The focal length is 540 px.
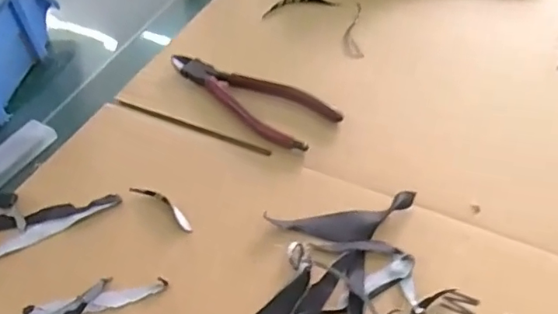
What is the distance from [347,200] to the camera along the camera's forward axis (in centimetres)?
35.7

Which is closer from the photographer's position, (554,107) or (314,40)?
(554,107)

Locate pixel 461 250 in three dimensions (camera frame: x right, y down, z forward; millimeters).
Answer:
(112, 58, 331)

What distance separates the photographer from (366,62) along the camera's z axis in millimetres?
457

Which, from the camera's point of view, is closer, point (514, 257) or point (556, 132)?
point (514, 257)

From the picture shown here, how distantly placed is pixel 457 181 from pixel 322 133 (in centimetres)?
10.2

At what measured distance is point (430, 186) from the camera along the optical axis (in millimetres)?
369

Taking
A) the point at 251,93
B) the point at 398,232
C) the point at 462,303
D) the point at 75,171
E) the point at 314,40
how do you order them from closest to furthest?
1. the point at 462,303
2. the point at 398,232
3. the point at 75,171
4. the point at 251,93
5. the point at 314,40

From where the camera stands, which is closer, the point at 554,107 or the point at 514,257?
the point at 514,257

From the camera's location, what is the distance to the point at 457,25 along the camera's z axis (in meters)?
0.48

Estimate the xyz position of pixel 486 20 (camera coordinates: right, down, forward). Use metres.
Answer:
(0.187, -0.123, 0.484)

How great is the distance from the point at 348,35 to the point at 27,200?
0.29 metres

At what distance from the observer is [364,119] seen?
16.27 inches

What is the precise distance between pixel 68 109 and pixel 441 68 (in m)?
0.33

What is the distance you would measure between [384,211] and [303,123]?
9.9 centimetres

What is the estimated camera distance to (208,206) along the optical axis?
35.9 cm

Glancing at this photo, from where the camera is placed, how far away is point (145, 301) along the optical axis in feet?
1.06

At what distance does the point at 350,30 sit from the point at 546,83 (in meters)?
0.17

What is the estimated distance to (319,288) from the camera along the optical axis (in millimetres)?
319

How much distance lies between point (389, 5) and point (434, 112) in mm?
142

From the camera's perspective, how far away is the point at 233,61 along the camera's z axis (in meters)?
0.46

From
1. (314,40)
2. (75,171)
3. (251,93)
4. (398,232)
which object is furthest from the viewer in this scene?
(314,40)

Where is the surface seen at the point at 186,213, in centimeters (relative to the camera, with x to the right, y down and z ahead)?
(-6.2, 3.7, 35.7)
